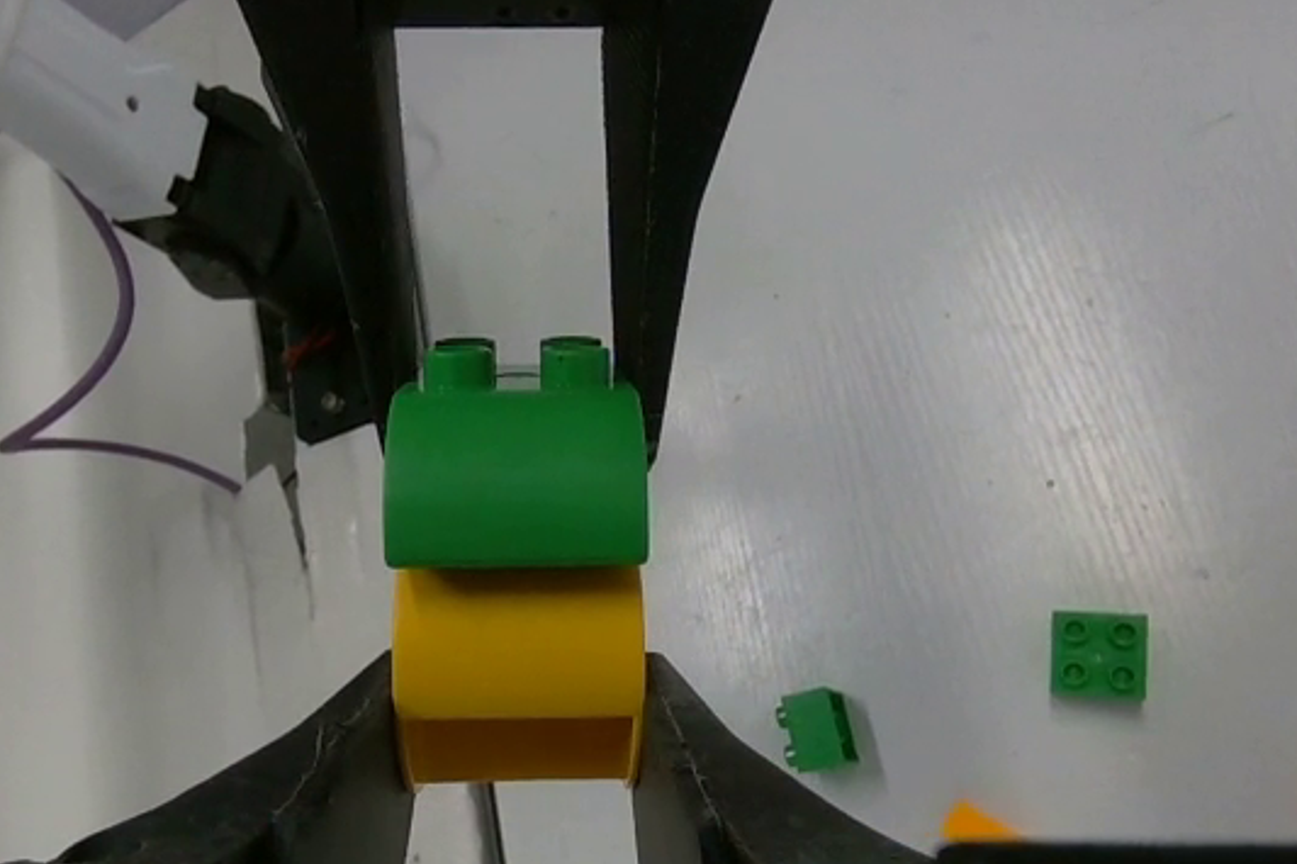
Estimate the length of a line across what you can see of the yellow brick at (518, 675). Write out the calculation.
Real span ≈ 2.9 cm
Edges: (518, 574), (520, 781)
Apparent span = sqrt((520 - 518)^2 + (781 - 574)^2) = 207 px
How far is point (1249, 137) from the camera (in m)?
0.378
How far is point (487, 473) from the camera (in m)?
0.120
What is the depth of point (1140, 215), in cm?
39.1
